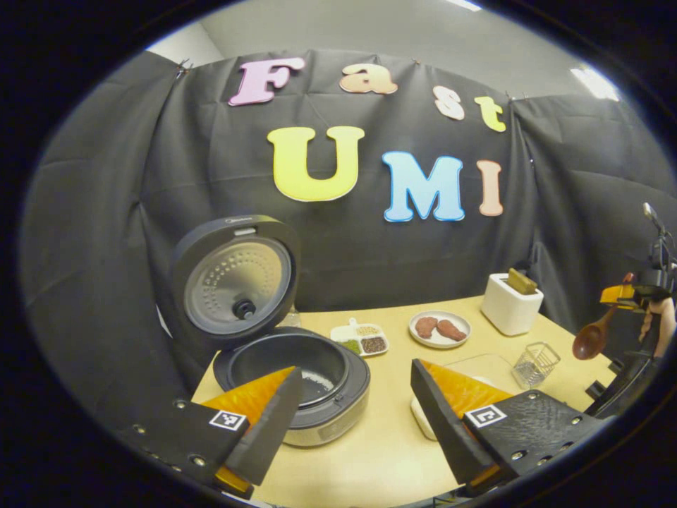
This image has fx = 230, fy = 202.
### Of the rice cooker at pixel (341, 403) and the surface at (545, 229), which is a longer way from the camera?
It's the surface at (545, 229).

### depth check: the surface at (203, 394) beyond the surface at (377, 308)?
no

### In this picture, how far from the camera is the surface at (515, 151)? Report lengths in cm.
Its depth is about 84.6 cm.

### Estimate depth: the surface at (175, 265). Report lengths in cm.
Approximately 23.9 cm.

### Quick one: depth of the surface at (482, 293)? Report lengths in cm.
Maybe 100.7 cm.

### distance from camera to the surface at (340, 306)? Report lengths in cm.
It's roughly 88.0 cm from the lens.

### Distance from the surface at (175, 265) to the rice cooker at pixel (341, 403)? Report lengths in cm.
Around 31.4 cm, point to point.

